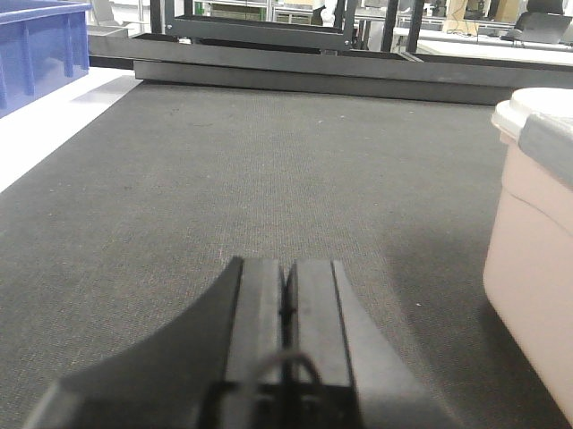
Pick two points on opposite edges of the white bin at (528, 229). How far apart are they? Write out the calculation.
Physical size ≈ 18.3 cm
Edges: (528, 89), (528, 358)
Apparent size = 358 - 89 = 269 px
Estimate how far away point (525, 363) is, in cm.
27.6
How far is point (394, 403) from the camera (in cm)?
6.4
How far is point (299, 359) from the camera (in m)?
0.077
